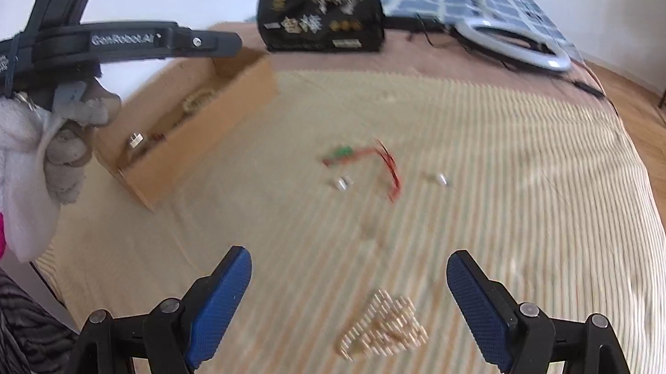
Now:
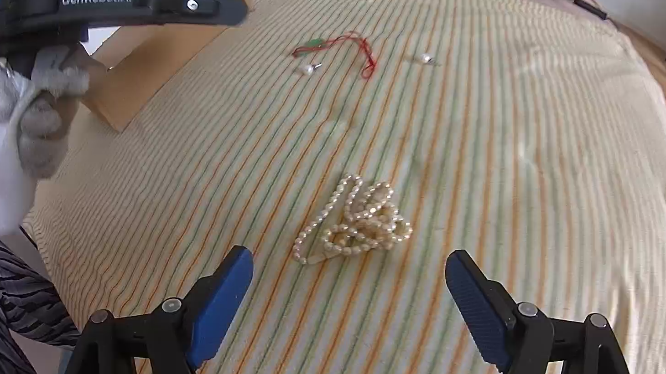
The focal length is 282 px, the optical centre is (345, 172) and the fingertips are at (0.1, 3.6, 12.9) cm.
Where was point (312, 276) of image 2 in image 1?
[354, 368]
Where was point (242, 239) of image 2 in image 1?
[296, 338]
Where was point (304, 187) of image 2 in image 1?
[345, 298]
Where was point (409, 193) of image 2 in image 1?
[425, 306]
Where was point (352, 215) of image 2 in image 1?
[383, 323]
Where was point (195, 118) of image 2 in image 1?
[236, 218]
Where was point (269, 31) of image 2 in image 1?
[298, 127]
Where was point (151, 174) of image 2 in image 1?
[196, 266]
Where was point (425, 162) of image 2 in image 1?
[438, 280]
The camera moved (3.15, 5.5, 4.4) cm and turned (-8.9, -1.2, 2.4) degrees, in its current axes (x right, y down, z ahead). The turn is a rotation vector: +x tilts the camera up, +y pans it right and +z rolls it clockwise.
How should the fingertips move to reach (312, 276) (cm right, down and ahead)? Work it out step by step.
Match in image 1: (354, 368)
Lens distortion: too large to triangulate
Depth ≈ 13.4 cm
Right of the camera ≈ -1.7 cm
Down from the camera ≈ 5.2 cm
Offset = (right, down, depth) - fingertips = (-1.7, 5.2, 13.4) - (0.1, 3.6, 12.9) = (-1.8, 1.6, 0.5) cm
Would the fingertips close on that exact spot? maybe
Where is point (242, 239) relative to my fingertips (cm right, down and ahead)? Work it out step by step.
Match in image 1: (296, 338)
Lens distortion: large, but it mostly cancels out here
Without the rotation = (296, 338) rotated by (8.9, 1.2, -2.4) degrees = (311, 285)
Shift in x = 311 - 242 = 69 px
Pixels from centre = 311 - 345 = -34 px
Depth = (focal length × move right - pixels from centre × move ahead) / shift = (282 × 3.15 - (-34) × 4.4) / 69 = (888.3 - (-149.6)) / 69 = 1037.9 / 69 = 15.0 cm
Right of the camera ≈ -5.9 cm
Down from the camera ≈ 3.9 cm
Offset = (right, down, depth) - fingertips = (-5.9, 3.9, 15.0) - (0.1, 3.6, 12.9) = (-6.0, 0.3, 2.1) cm
Would the fingertips close on that exact spot? no
